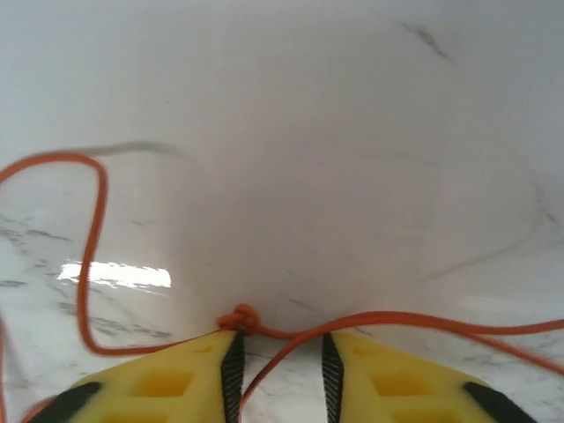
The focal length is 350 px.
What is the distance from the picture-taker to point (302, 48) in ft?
0.235

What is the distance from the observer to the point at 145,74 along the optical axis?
0.073 m

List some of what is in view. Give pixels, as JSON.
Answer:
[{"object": "cables", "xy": [240, 318]}]

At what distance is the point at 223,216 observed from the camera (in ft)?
0.271

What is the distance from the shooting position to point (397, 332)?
0.092 meters

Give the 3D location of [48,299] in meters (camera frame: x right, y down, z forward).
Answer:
(-0.060, 0.022, 0.089)

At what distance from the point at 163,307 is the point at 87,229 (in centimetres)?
2.7

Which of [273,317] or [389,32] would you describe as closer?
[389,32]

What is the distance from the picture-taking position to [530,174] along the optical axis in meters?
0.080

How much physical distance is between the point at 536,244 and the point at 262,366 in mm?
77

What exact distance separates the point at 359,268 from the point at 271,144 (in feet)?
0.122

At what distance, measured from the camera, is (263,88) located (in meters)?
0.074

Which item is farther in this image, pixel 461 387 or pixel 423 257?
pixel 423 257

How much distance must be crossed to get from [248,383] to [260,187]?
0.057 metres

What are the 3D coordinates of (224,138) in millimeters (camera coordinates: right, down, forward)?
(-13, -17, 77)

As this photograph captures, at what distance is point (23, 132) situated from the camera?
7.7 cm

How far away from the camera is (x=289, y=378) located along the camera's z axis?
0.097m
